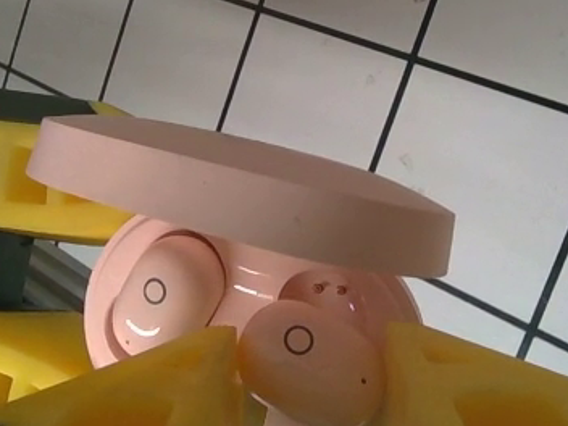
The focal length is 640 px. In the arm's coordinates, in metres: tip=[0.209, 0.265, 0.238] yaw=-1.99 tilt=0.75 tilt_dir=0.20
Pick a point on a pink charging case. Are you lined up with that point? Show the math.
Pink charging case: pixel (286, 246)
Going straight down, the gripper lands at: (312, 358)
Error right in the image ~ 0.011 m, after correcting for the viewing angle (in raw pixels, the point is left of the landing spot)
Error up in the image ~ 0.018 m
Image right, in the arm's axes = (cos(yaw), sin(yaw)) = (cos(-1.99), sin(-1.99)) = (-0.407, -0.913)
Image up, in the arm's axes = (-sin(yaw), cos(yaw)) = (0.913, -0.407)
Move = error right * image right + error up * image up = 0.011 * (-0.407, -0.913) + 0.018 * (0.913, -0.407) = (0.012, -0.017) m
Goal = tip + move = (0.209, 0.265) + (0.012, -0.017) = (0.221, 0.248) m
Length of the move = sqrt(0.012**2 + (-0.017)**2) = 0.021 m
Lined up (within 0.02 m)? 0.021 >= 0.02, so no
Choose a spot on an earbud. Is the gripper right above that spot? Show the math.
Earbud: pixel (315, 370)
Going straight down, the gripper lands at: (312, 358)
Error right in the image ~ 0.004 m
Error up in the image ~ 0.001 m
Image right, in the arm's axes = (cos(yaw), sin(yaw)) = (cos(-1.99), sin(-1.99)) = (-0.407, -0.913)
Image up, in the arm's axes = (-sin(yaw), cos(yaw)) = (0.913, -0.407)
Move = error right * image right + error up * image up = 0.004 * (-0.407, -0.913) + 0.001 * (0.913, -0.407) = (-0.001, -0.004) m
Goal = tip + move = (0.209, 0.265) + (-0.001, -0.004) = (0.208, 0.261) m
Length of the move = sqrt((-0.001)**2 + (-0.004)**2) = 0.004 m
Lined up (within 0.02 m)? 0.004 < 0.02, so yes
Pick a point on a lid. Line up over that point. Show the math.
Lid: pixel (218, 184)
Going straight down, the gripper lands at: (312, 358)
Error right in the image ~ 0.004 m
Error up in the image ~ 0.025 m
Image right, in the arm's axes = (cos(yaw), sin(yaw)) = (cos(-1.99), sin(-1.99)) = (-0.407, -0.913)
Image up, in the arm's axes = (-sin(yaw), cos(yaw)) = (0.913, -0.407)
Move = error right * image right + error up * image up = 0.004 * (-0.407, -0.913) + 0.025 * (0.913, -0.407) = (0.021, -0.014) m
Goal = tip + move = (0.209, 0.265) + (0.021, -0.014) = (0.230, 0.251) m
Length of the move = sqrt(0.021**2 + (-0.014)**2) = 0.025 m
Already lined up (within 0.02 m)? 0.025 >= 0.02, so no
